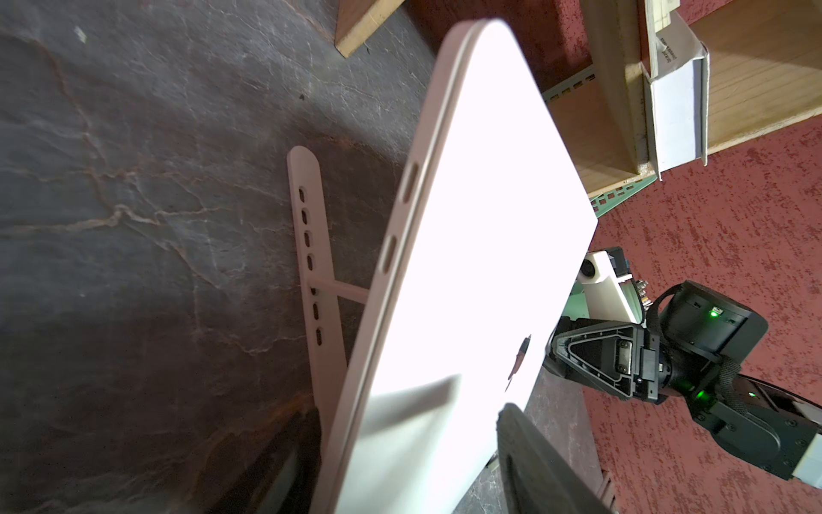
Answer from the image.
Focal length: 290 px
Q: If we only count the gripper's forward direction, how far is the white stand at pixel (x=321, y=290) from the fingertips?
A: That'd be 81 millimetres.
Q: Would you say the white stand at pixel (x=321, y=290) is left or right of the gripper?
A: Left.
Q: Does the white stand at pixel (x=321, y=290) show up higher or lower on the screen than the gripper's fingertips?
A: The white stand at pixel (x=321, y=290) is higher in the shot.
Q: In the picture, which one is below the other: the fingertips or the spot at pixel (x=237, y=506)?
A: The spot at pixel (x=237, y=506) appears below the fingertips in the picture.
